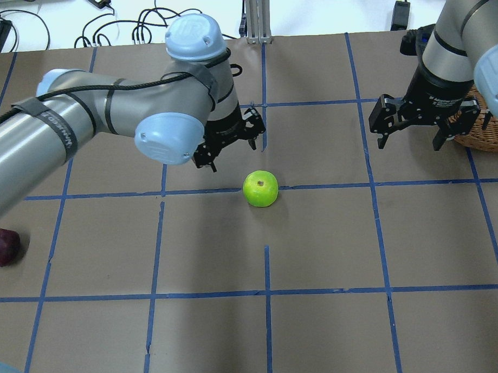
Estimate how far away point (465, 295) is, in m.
0.765
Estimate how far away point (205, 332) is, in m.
0.762
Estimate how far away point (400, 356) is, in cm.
72.2
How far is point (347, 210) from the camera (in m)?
0.851
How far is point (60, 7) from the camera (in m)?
1.298
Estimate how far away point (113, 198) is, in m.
0.898
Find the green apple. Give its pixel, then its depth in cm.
(260, 188), 81.2 cm
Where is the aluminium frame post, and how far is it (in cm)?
(258, 29), 102.6 cm
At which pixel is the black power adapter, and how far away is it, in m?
(400, 16), 1.155 m
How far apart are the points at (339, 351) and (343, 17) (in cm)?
99.9
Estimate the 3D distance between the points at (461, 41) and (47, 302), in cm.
86.4
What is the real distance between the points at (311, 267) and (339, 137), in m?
0.333
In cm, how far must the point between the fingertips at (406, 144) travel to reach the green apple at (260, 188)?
30.7
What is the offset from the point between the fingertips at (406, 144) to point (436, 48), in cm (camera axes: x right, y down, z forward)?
-3.7, -9.1, -18.7
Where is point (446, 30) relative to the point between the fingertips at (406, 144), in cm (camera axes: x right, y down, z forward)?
-3.7, -10.2, -21.0
